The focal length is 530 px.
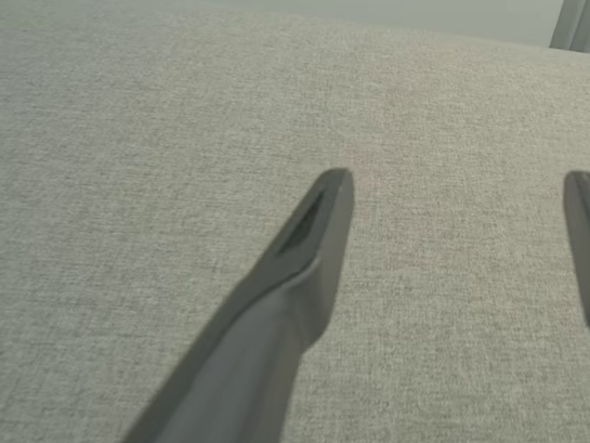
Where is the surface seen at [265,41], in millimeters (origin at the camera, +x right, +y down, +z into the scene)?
(-20, -120, 356)

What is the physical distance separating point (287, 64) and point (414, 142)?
0.105 m

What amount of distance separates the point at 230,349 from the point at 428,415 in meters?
0.120

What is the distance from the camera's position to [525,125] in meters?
0.282

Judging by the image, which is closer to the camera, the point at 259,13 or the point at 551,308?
the point at 551,308

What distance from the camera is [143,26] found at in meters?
0.362

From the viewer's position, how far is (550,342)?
7.30 inches

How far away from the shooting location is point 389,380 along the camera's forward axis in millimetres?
181

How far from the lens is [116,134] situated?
0.899ft

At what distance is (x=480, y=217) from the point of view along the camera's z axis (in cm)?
22.9

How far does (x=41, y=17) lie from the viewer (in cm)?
37.2

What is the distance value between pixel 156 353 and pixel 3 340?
4.8 cm

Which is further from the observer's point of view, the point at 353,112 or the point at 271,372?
the point at 353,112

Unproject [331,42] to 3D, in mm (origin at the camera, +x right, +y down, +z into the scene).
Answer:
(24, -124, 361)

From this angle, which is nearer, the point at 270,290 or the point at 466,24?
the point at 270,290

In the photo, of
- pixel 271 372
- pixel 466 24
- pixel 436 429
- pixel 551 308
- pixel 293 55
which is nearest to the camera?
pixel 271 372

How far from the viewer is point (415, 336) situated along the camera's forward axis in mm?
191

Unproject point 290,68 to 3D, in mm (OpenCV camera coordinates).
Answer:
(-3, -94, 326)

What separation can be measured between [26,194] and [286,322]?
200 millimetres

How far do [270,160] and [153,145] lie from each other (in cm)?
5.4

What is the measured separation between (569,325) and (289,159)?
0.146 m

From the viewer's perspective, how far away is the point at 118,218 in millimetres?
235

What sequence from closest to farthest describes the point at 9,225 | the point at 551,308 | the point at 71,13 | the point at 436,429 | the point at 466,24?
1. the point at 436,429
2. the point at 551,308
3. the point at 9,225
4. the point at 71,13
5. the point at 466,24
